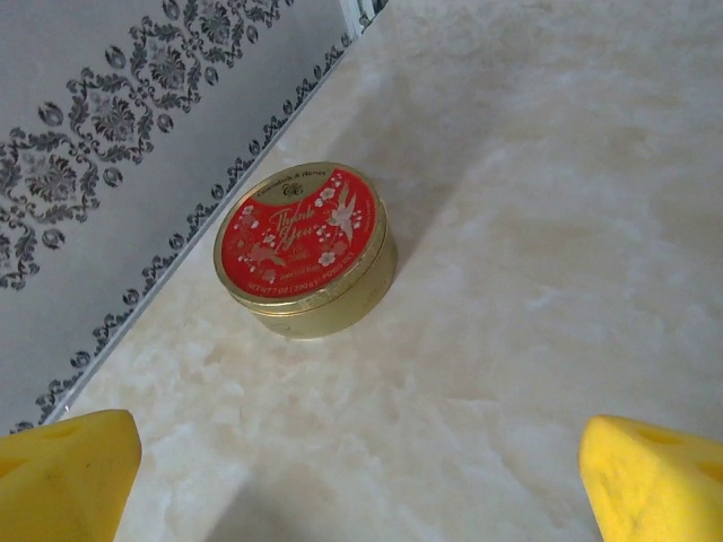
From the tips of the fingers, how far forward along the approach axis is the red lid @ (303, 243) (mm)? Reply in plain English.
Along the gripper's pointing direction, the red lid @ (303, 243) lies ahead of the fingertips by 147 mm.
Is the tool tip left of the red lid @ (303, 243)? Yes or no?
No
